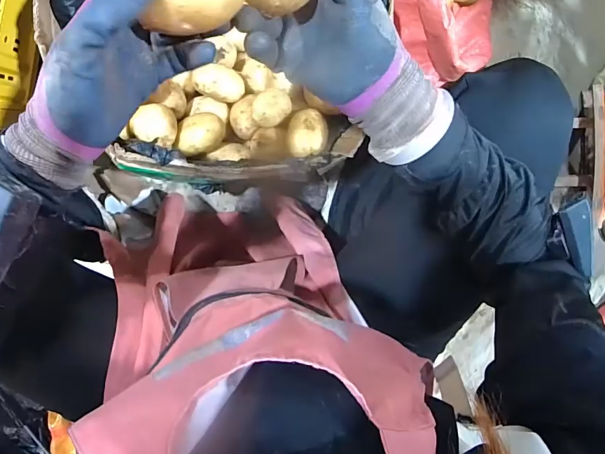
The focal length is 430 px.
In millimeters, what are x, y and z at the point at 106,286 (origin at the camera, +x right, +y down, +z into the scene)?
(-211, 70, 434)

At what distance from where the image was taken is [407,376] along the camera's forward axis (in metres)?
0.31

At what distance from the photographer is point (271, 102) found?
0.56 metres

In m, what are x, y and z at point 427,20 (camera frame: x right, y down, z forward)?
(0.208, -0.297, 0.584)

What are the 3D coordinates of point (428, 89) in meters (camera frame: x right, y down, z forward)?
(0.096, -0.094, 0.292)

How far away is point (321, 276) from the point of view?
510mm

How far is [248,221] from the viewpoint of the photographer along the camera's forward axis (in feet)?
2.52

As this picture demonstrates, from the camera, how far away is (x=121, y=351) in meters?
0.40

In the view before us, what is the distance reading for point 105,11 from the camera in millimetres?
191

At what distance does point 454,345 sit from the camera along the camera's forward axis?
1.06m

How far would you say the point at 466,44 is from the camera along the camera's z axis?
0.71 m

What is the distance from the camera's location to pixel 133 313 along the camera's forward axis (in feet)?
1.43
